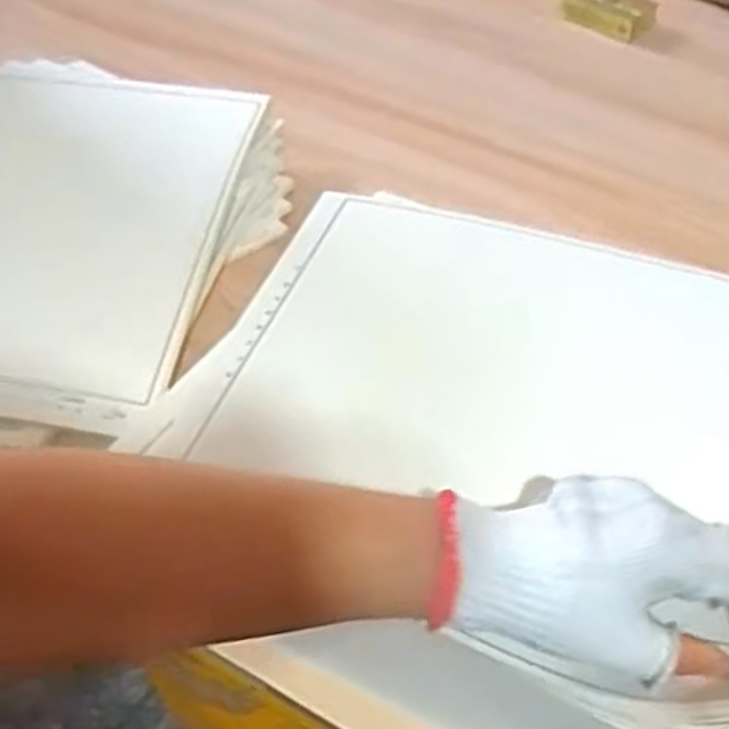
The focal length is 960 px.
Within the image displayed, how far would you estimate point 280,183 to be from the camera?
0.849 meters

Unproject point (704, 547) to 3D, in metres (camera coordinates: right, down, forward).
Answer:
(0.136, 0.073, 0.365)

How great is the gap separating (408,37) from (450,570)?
79.6 cm

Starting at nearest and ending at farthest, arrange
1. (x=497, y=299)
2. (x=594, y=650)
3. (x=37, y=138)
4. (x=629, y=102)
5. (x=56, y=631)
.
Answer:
(x=56, y=631) → (x=594, y=650) → (x=497, y=299) → (x=37, y=138) → (x=629, y=102)

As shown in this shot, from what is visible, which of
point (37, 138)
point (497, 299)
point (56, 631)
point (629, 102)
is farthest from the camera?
point (629, 102)

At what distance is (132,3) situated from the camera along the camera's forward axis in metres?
1.118

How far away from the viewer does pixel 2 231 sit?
30.49 inches

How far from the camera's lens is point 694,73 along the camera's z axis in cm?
98.5

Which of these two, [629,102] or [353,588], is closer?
[353,588]

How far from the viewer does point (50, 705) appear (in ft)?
4.706

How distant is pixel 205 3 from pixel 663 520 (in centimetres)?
92.6

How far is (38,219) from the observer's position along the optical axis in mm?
781

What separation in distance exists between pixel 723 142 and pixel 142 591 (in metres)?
0.746

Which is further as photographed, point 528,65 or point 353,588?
point 528,65

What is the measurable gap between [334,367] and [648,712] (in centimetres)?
25.8

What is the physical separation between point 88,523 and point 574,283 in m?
0.326

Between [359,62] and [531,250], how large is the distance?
1.676 feet

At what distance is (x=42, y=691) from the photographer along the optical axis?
145.2cm

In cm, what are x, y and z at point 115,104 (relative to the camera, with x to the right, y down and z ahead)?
(-20.3, -21.5, 88.2)

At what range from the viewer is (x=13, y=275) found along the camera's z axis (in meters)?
0.742

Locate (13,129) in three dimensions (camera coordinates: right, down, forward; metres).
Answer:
(-0.278, -0.186, 0.860)

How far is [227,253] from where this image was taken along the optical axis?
2.637 feet

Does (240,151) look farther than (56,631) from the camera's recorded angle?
Yes
